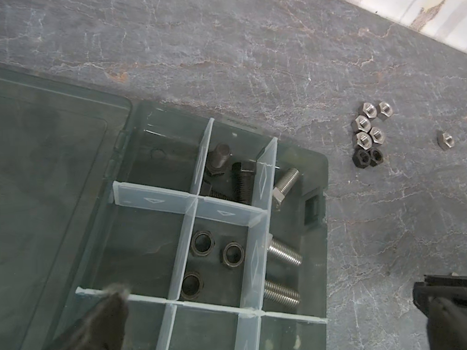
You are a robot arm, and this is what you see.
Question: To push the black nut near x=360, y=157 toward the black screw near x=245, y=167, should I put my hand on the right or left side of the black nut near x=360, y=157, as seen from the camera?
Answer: Right.

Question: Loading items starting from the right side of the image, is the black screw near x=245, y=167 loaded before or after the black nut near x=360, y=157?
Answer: After.

